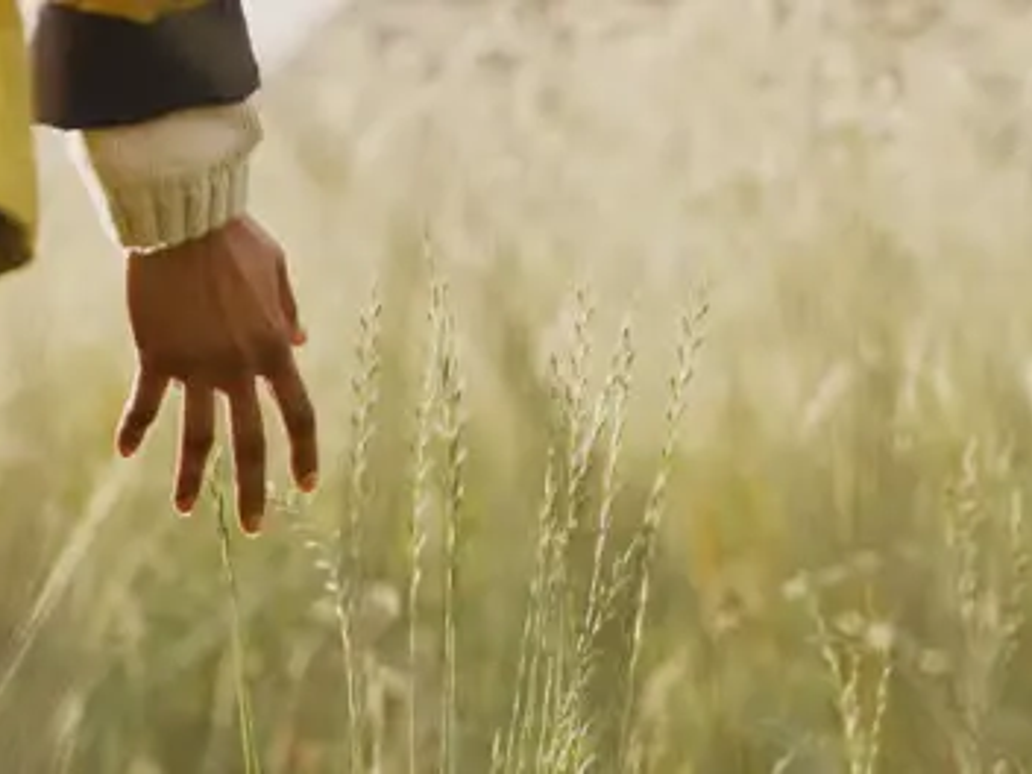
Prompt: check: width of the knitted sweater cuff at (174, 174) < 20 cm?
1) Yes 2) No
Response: 1

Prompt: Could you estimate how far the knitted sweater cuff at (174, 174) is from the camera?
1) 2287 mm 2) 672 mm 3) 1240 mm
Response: 1

